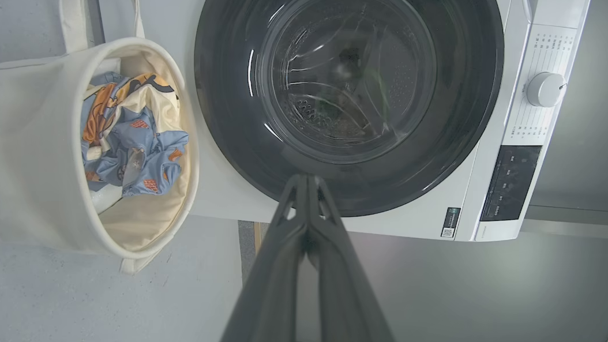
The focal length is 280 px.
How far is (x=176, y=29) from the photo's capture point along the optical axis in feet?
1.60

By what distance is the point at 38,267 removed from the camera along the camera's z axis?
1.568 ft

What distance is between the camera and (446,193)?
1.740ft

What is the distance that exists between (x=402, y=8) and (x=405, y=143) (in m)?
0.23

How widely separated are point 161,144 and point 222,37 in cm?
19.7

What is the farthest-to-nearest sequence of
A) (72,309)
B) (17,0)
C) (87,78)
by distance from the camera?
(72,309)
(17,0)
(87,78)

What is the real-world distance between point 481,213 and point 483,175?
3.28 inches

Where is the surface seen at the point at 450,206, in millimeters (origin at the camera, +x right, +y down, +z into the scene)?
(284, 69, 540)

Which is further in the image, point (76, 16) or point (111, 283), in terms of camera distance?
point (111, 283)

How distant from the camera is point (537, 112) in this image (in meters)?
0.46

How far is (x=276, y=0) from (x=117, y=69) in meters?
0.27

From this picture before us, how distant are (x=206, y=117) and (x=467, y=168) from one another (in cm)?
48.2

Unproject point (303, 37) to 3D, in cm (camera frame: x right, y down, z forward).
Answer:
(-0.1, -24.0, 49.5)

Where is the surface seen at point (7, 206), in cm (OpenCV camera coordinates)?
(-37.1, 4.4, 35.2)

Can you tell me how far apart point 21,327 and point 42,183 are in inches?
12.16

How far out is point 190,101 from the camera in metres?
0.52

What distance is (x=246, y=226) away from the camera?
4.758 feet

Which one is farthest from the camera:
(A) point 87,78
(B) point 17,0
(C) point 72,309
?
(C) point 72,309

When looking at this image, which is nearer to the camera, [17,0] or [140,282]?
[17,0]

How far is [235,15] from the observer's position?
44.3cm

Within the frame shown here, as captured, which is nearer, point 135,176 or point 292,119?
point 135,176

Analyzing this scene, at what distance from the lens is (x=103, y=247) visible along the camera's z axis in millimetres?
365

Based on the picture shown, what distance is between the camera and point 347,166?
1.764ft
